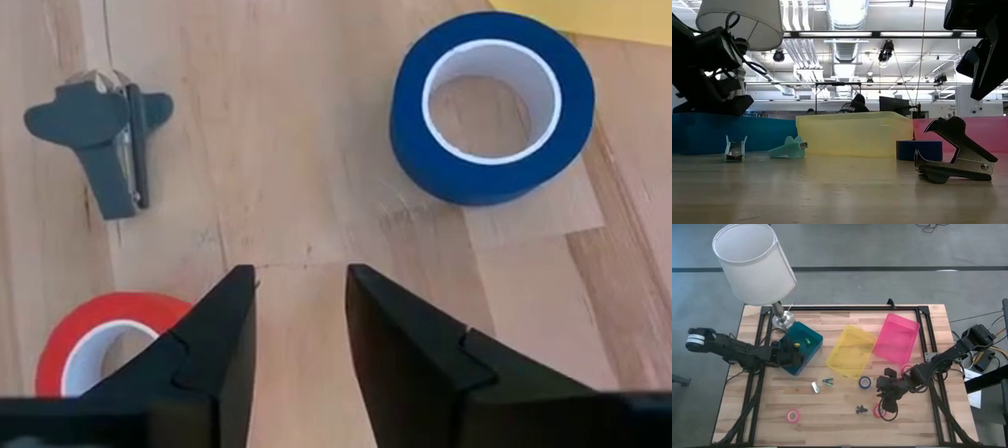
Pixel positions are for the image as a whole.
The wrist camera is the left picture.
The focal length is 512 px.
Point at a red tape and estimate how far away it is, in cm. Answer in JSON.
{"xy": [100, 343], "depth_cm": 18.0}
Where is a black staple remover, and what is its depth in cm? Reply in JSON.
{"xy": [104, 134], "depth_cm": 17.2}
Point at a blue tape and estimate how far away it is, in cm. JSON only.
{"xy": [492, 109], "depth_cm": 18.4}
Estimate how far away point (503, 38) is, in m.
0.164
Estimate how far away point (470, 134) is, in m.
0.184
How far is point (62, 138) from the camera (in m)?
0.172
